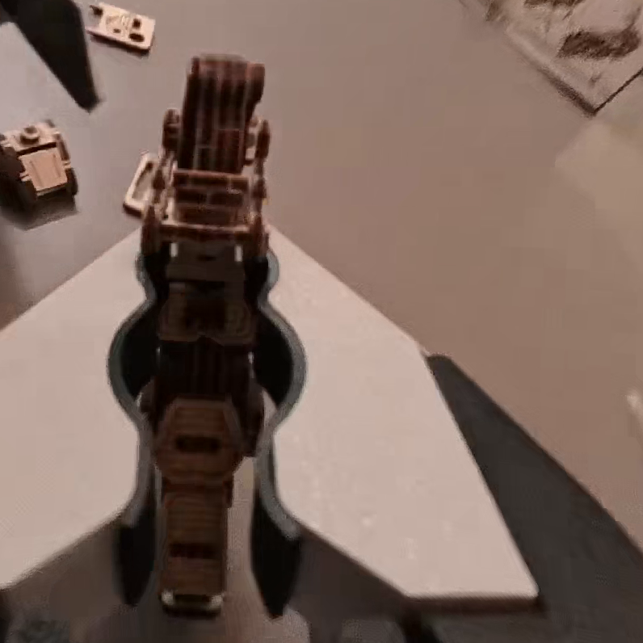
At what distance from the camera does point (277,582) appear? 3.1 inches
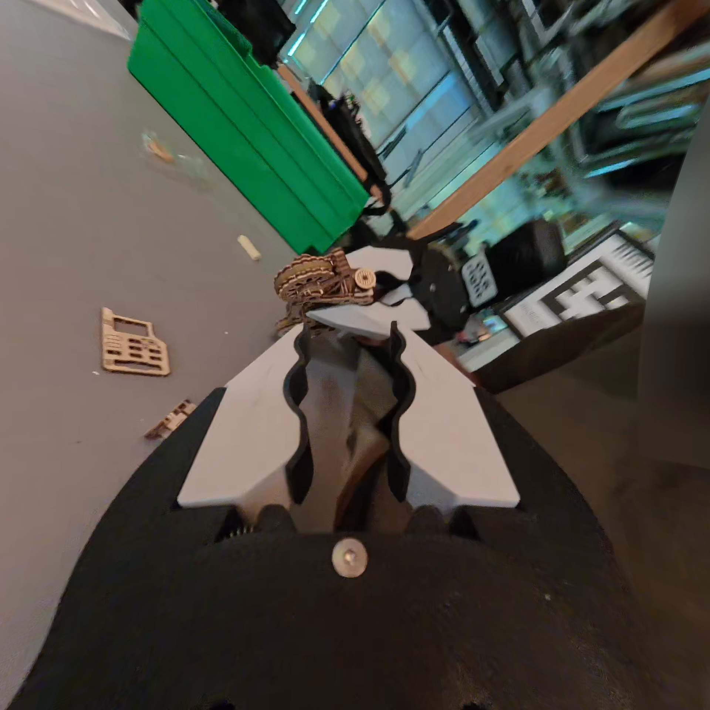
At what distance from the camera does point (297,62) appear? 188.3 inches
